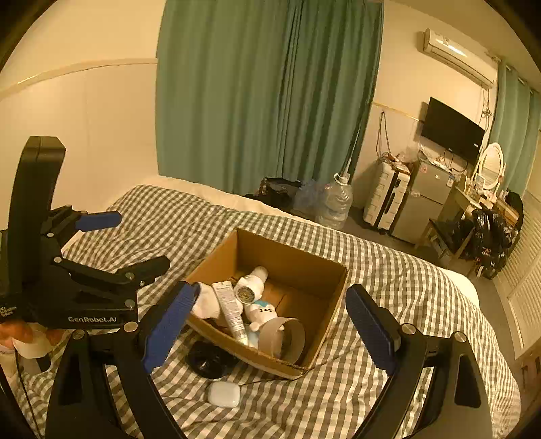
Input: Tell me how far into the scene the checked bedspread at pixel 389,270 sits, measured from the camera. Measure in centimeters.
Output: 40.0 centimetres
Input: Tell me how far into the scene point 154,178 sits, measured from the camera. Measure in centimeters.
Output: 83.4 centimetres
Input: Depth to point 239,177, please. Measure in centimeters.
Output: 176.3 centimetres
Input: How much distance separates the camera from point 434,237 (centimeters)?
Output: 178.9 centimetres
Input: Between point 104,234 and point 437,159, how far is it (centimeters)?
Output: 242.1 centimetres
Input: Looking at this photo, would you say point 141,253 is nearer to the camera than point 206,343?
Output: no
